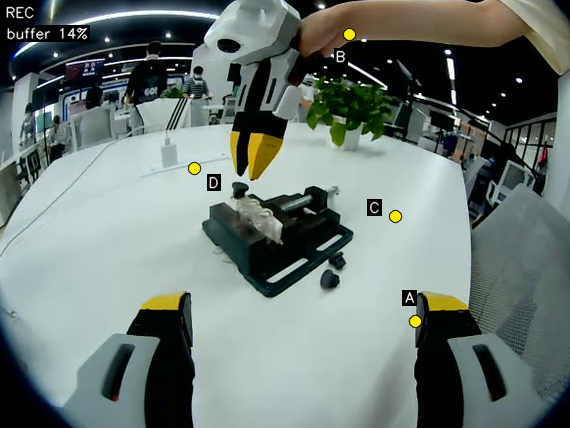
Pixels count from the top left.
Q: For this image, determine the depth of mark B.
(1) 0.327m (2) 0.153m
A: 2
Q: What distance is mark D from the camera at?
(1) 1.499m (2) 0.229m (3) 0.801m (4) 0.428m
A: 4
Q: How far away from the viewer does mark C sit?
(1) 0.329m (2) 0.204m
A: 1
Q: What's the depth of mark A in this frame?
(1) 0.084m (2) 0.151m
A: 2
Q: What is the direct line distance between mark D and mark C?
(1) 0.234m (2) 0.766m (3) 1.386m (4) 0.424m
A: 4
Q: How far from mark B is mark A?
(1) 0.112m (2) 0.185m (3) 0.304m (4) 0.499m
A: 3
